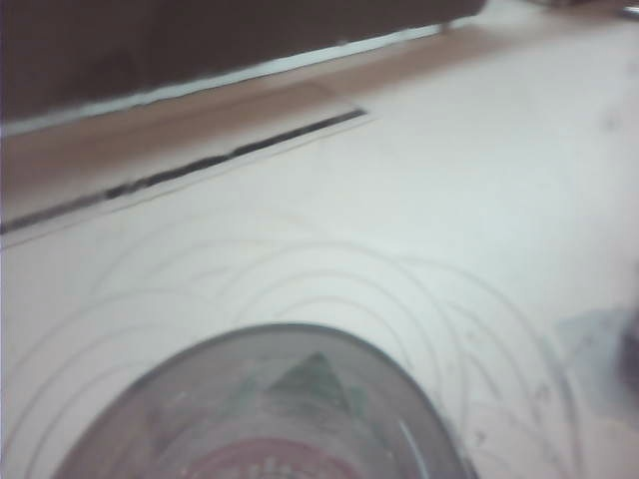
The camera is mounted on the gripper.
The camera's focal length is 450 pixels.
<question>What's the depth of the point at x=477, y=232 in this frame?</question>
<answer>33.9 centimeters</answer>
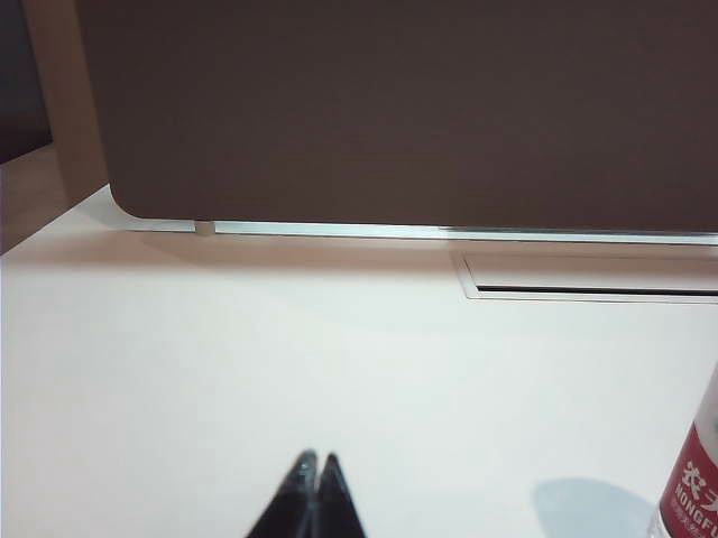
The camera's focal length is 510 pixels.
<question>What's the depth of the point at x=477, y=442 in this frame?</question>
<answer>33.1 centimeters</answer>
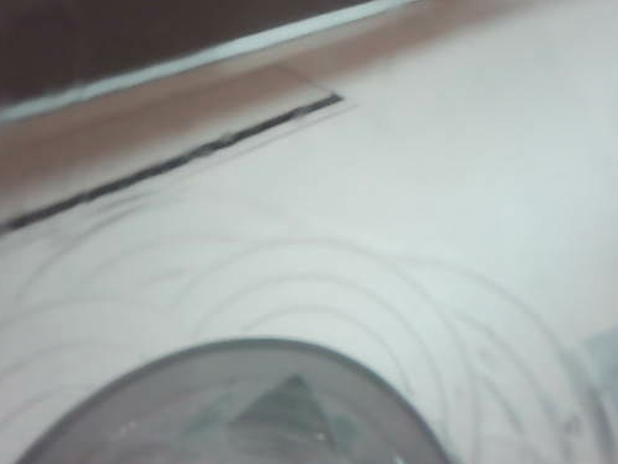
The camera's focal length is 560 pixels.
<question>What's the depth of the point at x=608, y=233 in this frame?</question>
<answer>35.0 centimeters</answer>
